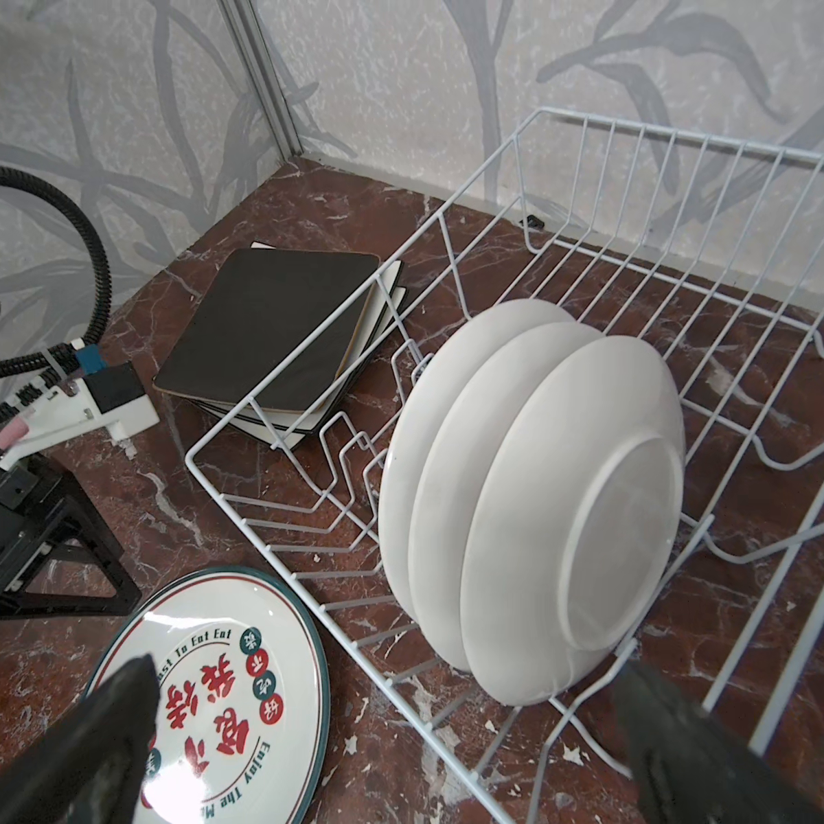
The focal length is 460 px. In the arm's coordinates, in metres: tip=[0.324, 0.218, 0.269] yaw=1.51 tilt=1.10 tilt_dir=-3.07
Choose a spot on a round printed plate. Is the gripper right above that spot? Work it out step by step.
Round printed plate: at (225, 630)
Spot straight below the gripper: (473, 739)
Gap right in the picture ≈ -0.188 m
Gap up in the picture ≈ 0.072 m
Picture right, in the arm's axes = (cos(yaw), sin(yaw)) = (cos(1.51), sin(1.51)) = (0.061, 0.998)
Picture up, in the arm's axes = (-sin(yaw), cos(yaw)) = (-0.998, 0.061)
Move = gap right × picture right + gap up × picture up = -0.188 × (0.061, 0.998) + 0.072 × (-0.998, 0.061) = (-0.083, -0.183) m
New position = tip + move = (0.324, 0.218) + (-0.083, -0.183) = (0.241, 0.035) m
Length of the move = √((-0.083)² + (-0.183)²) = 0.201 m
Lined up (within 0.02 m)? 0.201 ≥ 0.02, so no
